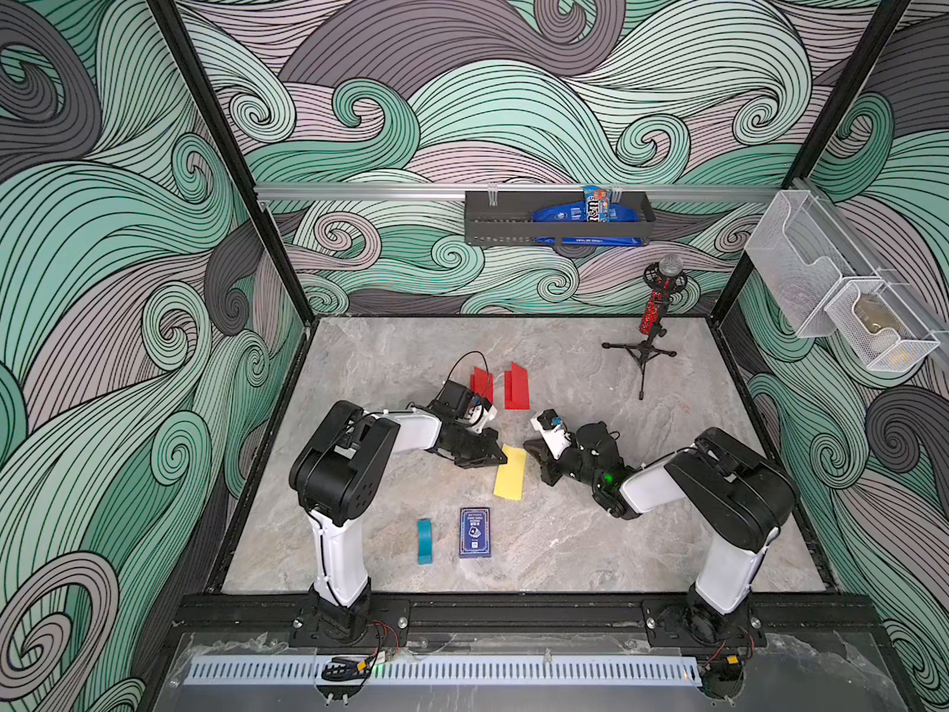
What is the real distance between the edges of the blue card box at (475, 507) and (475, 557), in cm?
9.1
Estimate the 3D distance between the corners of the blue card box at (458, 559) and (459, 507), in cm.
9.3
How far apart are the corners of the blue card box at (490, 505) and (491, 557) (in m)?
0.09
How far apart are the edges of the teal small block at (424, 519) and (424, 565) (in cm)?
8.2
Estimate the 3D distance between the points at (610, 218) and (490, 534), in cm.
69.3
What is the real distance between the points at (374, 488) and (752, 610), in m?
0.70
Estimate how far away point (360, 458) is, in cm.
52.2
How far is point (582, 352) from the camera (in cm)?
115.8
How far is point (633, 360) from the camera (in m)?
1.12
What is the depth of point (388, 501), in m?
0.89
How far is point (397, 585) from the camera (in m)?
0.79
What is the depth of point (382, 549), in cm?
83.0
